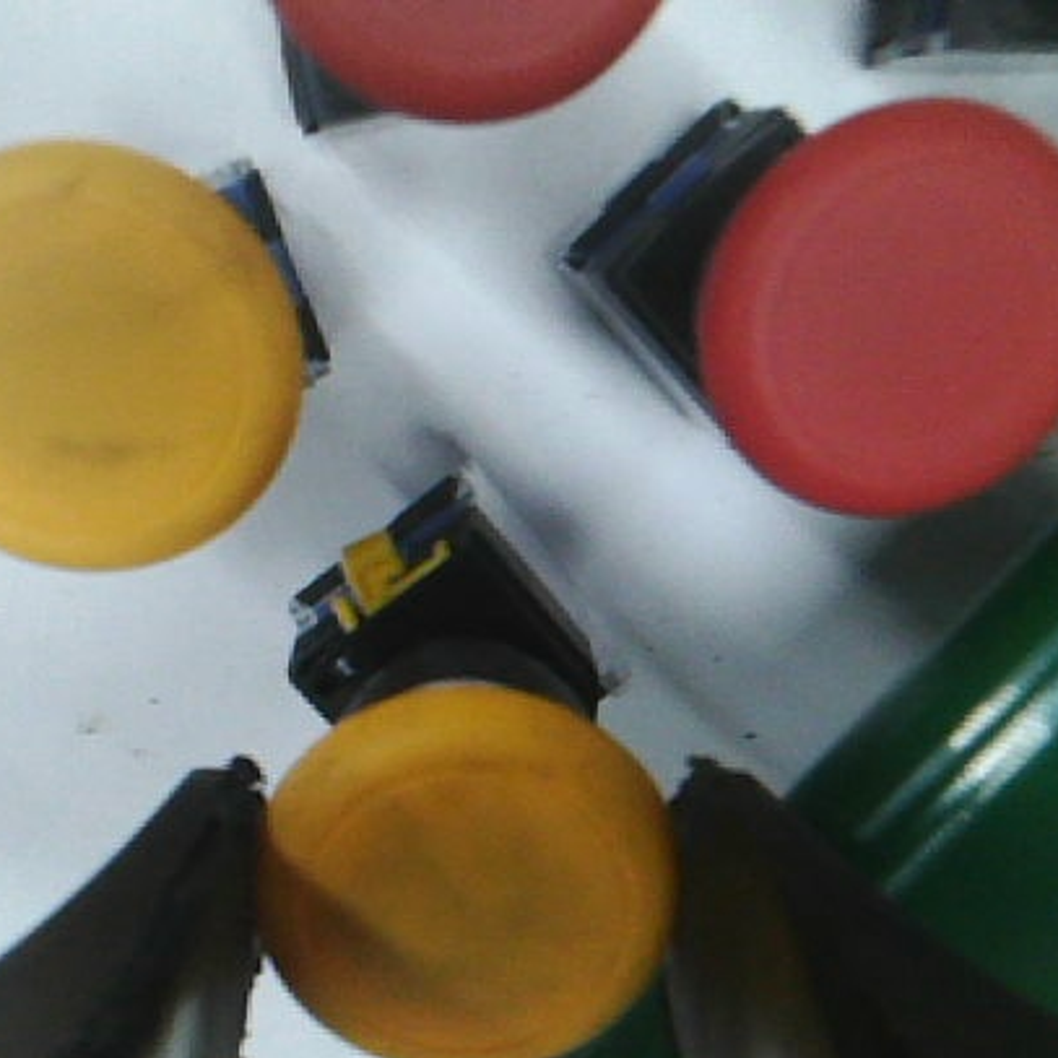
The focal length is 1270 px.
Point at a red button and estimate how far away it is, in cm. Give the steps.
Position in the image: (908, 292)
Endpoints: (771, 172), (1041, 442)
Size in pixels = √((1041 - 771)² + (442 - 172)²) = 382 px
True size ≈ 3.7 cm
Depth = focal length · true size / size in pixels = 1270 · 3.7 / 382 = 12.3 cm
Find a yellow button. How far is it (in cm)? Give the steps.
Position in the image: (87, 349)
Endpoints: (83, 144), (83, 565)
Size in pixels = 565 - 144 = 421 px
True size ≈ 3.7 cm
Depth = focal length · true size / size in pixels = 1270 · 3.7 / 421 = 11.2 cm
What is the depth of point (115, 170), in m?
0.11
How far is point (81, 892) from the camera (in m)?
0.10
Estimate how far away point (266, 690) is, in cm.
20.3
